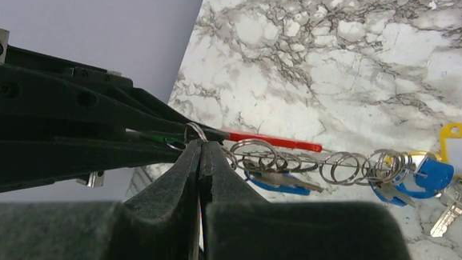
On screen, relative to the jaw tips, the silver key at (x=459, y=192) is lower.
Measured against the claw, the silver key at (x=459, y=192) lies right.
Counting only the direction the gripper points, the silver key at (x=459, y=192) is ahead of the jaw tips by 0.021 m.
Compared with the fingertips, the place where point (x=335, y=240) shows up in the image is lower.
